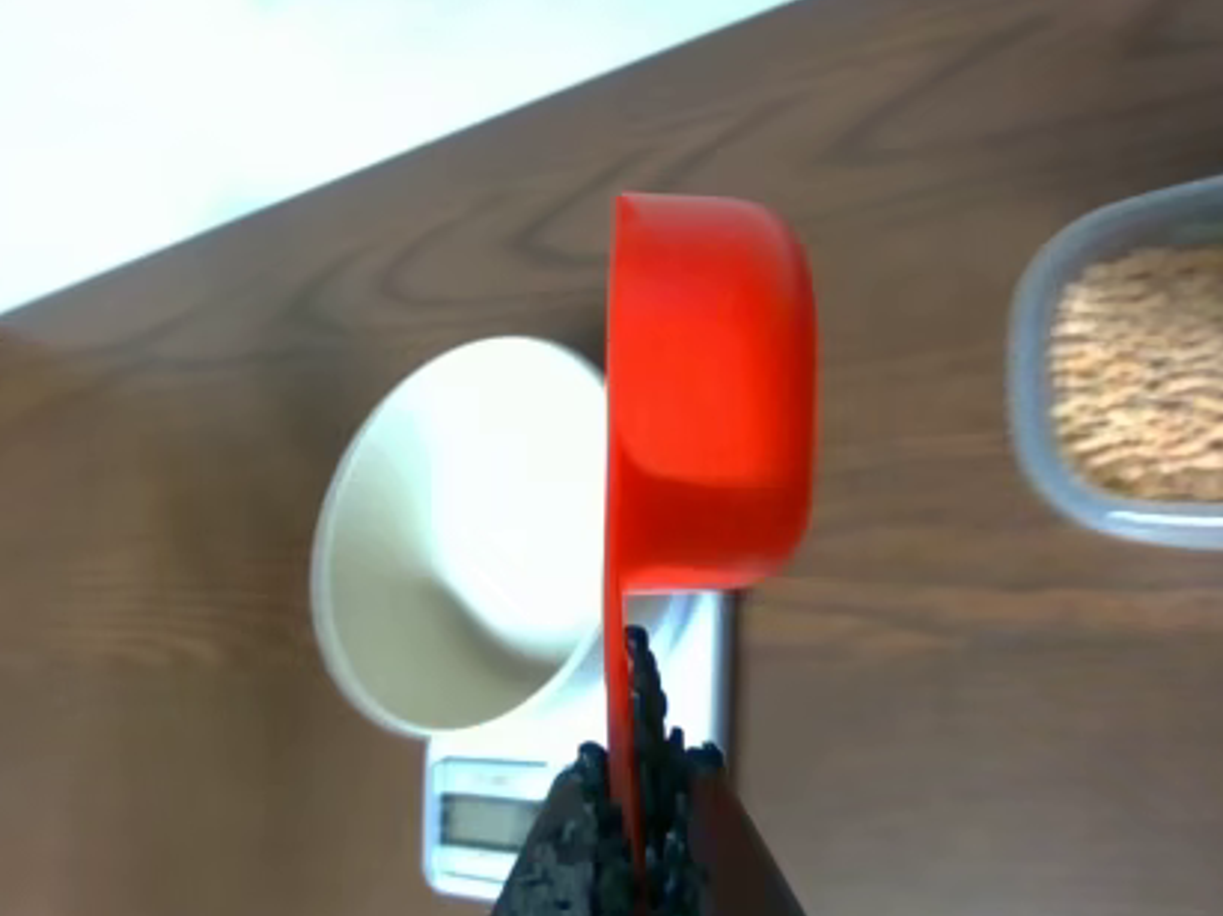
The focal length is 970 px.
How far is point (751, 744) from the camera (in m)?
0.41
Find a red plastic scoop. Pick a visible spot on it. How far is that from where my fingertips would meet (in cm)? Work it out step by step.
Where the fingertips would meet: at (610, 843), depth ~ 9.5 cm
Red plastic scoop: at (712, 289), depth ~ 10.0 cm
Ahead = object depth - fingertip depth = 10.0 - 9.5 = 0.5 cm
Right of the fingertips ~ 1.1 cm
Down from the fingertips ~ -5.5 cm
Straight-line distance = sqrt(ahead**2 + right**2 + down**2) = sqrt(0.5**2 + 1.1**2 + (-5.5)**2) = 5.6 cm
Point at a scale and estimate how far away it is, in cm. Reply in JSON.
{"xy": [492, 765], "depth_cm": 45.5}
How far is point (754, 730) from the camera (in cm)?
41.3
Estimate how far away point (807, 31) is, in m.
0.51
